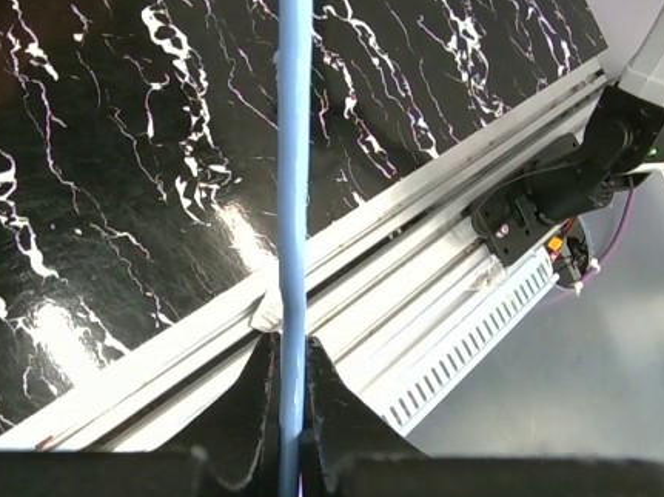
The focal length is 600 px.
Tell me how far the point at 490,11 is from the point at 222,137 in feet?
1.222

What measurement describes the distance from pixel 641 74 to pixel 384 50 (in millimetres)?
213

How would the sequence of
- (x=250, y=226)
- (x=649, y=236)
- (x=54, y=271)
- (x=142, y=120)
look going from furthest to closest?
(x=649, y=236), (x=250, y=226), (x=142, y=120), (x=54, y=271)

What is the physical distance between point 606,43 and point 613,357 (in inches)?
15.94

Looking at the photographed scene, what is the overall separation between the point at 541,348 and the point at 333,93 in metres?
0.311

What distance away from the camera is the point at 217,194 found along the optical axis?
42.7 centimetres

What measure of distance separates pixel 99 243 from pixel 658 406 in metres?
0.617

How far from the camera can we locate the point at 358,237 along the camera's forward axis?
49.1 cm

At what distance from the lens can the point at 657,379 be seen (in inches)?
26.80

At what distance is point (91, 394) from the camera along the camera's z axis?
0.350 metres

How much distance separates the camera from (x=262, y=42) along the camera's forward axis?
18.83 inches

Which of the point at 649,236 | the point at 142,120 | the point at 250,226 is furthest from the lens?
the point at 649,236

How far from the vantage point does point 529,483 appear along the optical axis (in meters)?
0.034

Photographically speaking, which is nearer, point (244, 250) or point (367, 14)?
point (244, 250)

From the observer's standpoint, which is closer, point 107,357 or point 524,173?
point 107,357

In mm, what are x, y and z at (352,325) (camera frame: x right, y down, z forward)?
(15, 60, 466)

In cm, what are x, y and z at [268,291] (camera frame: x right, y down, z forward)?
(-4.6, 3.2, 43.5)

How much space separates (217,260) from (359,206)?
0.451ft

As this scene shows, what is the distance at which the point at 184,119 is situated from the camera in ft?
1.394

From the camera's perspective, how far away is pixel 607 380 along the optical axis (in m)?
0.628

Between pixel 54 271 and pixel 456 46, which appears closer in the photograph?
pixel 54 271

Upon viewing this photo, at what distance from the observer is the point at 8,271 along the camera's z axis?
0.339 metres

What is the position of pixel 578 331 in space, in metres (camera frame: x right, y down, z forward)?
(0.251, 0.085, 0.620)
